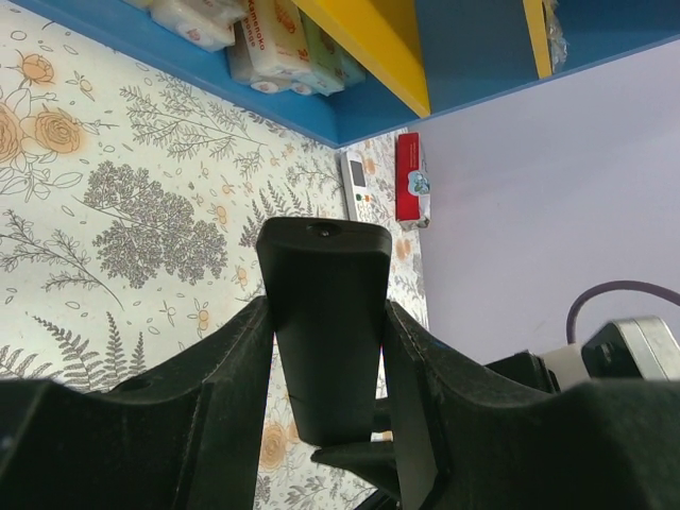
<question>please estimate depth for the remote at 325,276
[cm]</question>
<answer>That's 11.7 cm.</answer>
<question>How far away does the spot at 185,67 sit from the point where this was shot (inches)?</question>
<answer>About 13.7 in.</answer>
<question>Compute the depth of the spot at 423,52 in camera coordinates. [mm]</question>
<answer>It's 512 mm away.</answer>
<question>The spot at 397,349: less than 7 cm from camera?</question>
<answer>nope</answer>
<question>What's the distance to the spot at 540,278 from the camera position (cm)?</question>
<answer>Depth: 77.0 cm.</answer>
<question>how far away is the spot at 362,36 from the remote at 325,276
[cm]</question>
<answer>The distance is about 30.1 cm.</answer>
